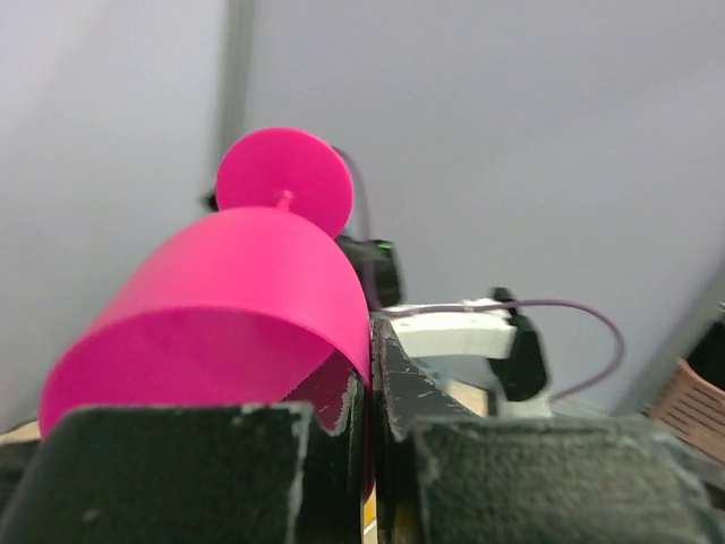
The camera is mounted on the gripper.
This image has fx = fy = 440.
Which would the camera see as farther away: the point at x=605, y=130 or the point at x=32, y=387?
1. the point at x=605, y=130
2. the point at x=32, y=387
1.
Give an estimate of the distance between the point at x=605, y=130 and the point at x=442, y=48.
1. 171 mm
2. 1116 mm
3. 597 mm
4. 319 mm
4.
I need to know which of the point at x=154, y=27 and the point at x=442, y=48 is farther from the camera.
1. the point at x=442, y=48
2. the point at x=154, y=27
1.
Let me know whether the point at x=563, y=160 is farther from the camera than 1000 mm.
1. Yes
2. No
2.
